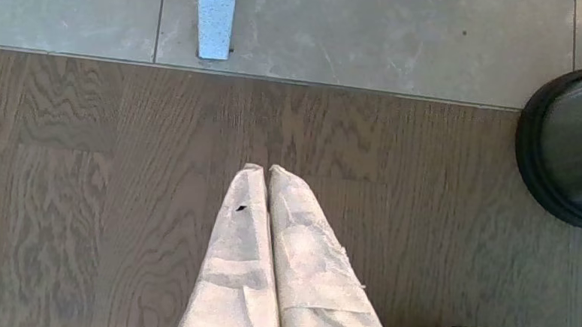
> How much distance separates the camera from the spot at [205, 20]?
The image puts the spot at [205, 20] at a depth of 23.2 inches.
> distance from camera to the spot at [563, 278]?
Measured from the camera, the spot at [563, 278] is 28.9 inches away.
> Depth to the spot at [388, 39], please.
The spot at [388, 39] lies at roughly 29.8 inches from the camera.
